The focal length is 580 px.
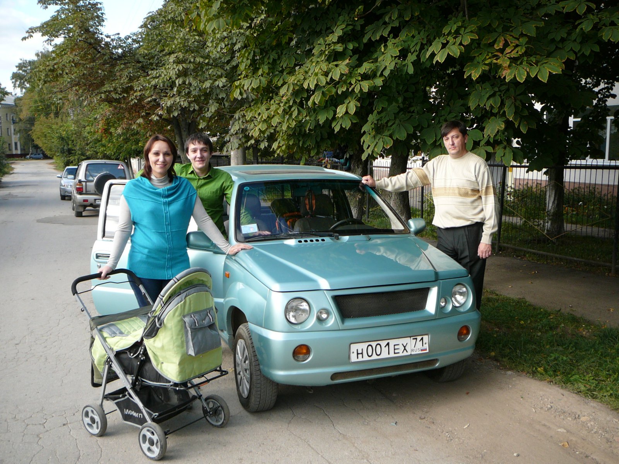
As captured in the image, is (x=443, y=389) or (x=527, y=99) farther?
(x=527, y=99)

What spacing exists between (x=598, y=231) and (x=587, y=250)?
36 cm

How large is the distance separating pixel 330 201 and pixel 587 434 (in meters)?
2.66

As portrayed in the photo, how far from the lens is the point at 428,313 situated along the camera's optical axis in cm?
401

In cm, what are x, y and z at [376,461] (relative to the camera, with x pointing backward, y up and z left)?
(-346, -137, -40)

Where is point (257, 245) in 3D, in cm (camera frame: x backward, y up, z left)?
(-456, -10, 41)

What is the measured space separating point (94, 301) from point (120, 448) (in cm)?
196

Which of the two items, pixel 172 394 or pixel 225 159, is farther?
pixel 225 159

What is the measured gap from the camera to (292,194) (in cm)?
504

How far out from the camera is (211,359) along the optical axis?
11.9ft

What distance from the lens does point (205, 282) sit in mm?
3670

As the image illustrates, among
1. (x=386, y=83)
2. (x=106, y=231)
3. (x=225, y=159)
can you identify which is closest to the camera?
(x=106, y=231)

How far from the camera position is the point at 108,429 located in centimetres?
392

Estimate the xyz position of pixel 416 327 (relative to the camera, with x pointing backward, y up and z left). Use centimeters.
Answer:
(-392, -64, -72)

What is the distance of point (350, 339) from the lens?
3734 mm

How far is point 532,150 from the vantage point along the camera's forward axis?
273 inches

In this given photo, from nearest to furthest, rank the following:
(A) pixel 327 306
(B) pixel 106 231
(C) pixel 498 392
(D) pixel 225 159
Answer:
(A) pixel 327 306, (C) pixel 498 392, (B) pixel 106 231, (D) pixel 225 159

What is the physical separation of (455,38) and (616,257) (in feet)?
15.5

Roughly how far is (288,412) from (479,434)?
131cm

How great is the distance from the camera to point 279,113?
771cm

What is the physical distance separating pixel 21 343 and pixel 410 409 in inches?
156

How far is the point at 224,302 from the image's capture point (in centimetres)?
448
